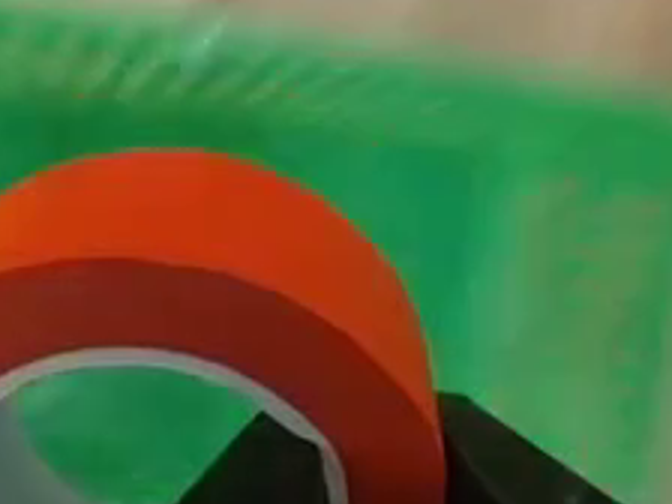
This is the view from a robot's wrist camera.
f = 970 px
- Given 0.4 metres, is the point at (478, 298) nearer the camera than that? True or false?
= true
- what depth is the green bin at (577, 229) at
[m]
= 0.278
